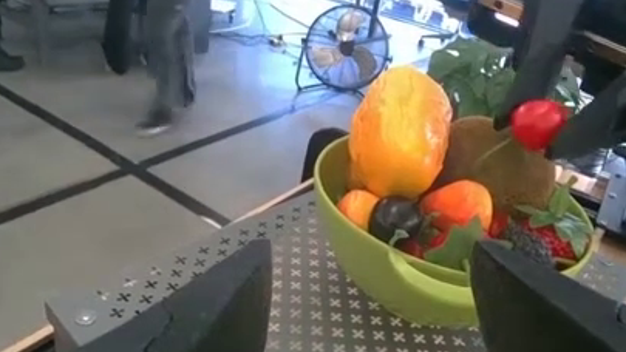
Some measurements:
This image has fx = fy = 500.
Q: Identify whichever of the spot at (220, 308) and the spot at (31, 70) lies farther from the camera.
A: the spot at (31, 70)
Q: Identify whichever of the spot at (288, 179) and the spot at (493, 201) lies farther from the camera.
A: the spot at (288, 179)
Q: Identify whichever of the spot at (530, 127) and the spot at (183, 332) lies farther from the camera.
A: the spot at (530, 127)
